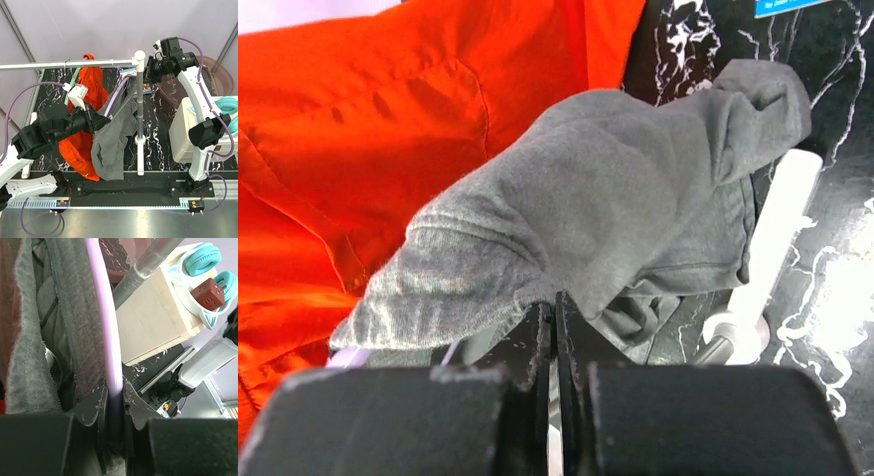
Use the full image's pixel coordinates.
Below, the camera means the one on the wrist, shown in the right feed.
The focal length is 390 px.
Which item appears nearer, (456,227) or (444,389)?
(444,389)

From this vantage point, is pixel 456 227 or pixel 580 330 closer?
pixel 580 330

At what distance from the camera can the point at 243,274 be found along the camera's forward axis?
228 millimetres

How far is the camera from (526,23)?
0.342 metres

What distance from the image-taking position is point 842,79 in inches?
11.60

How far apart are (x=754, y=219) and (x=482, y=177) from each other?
0.286 meters

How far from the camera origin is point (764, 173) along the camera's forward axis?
34.6 cm

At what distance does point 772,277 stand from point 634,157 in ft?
0.713

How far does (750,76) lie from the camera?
1.042 ft

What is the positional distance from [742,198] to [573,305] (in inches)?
11.55

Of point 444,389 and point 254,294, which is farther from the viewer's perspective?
point 254,294

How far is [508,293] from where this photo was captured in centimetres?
14.0

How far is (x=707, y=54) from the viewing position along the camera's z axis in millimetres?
351

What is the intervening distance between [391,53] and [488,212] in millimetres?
182

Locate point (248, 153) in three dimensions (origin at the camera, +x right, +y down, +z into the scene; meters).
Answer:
(-0.185, -0.052, 0.229)

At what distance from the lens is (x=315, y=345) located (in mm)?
296

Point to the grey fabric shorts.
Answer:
(615, 198)

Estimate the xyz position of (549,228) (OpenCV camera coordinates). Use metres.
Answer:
(-0.005, -0.006, 0.178)
